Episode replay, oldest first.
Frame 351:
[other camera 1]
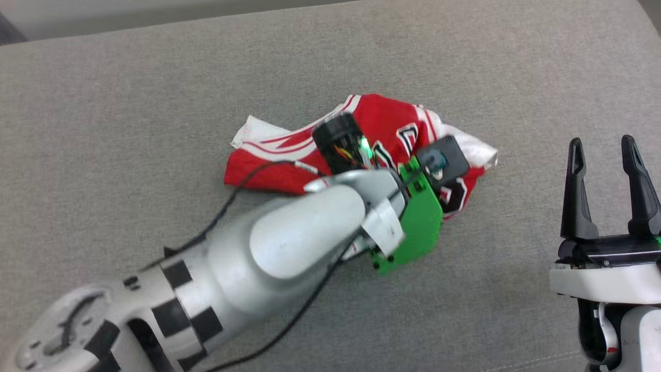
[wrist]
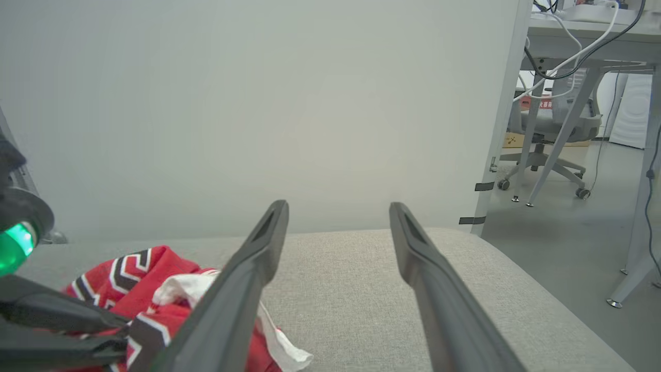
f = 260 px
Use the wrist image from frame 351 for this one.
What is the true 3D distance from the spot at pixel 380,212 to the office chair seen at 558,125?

The straight-line distance between the spot at pixel 380,212 and the office chair seen at 558,125 is 1334 mm.

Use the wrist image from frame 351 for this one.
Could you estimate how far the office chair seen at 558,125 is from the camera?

Looking through the camera, the office chair seen at 558,125 is about 1307 mm away.

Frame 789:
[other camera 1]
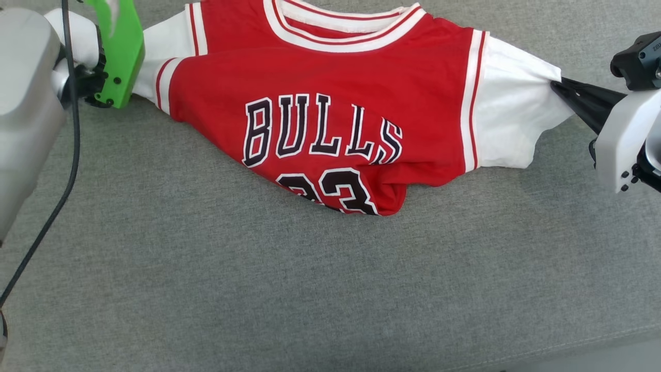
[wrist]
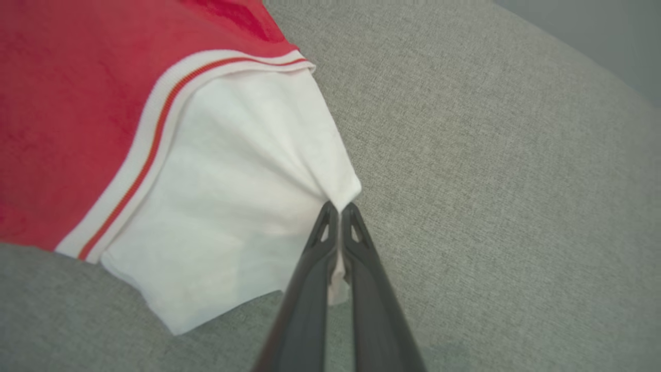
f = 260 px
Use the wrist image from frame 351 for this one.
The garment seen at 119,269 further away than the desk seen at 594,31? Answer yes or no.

no

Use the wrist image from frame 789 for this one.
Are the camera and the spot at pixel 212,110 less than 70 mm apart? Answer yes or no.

no

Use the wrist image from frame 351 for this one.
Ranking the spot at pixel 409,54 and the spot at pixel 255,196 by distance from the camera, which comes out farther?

Between the spot at pixel 409,54 and the spot at pixel 255,196, the one lying at greater depth is the spot at pixel 255,196.

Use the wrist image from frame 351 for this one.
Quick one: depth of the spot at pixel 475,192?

The picture puts the spot at pixel 475,192 at a depth of 614 mm.

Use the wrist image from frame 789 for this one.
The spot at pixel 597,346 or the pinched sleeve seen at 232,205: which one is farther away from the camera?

Of the spot at pixel 597,346 and the pinched sleeve seen at 232,205, the camera is farther from the spot at pixel 597,346.

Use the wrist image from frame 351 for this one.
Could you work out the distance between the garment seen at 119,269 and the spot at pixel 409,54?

The vector from the garment seen at 119,269 to the spot at pixel 409,54 has a length of 548 mm.

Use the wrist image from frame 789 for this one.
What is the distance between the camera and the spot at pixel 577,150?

The z-distance from the camera to the spot at pixel 577,150 is 171 mm.

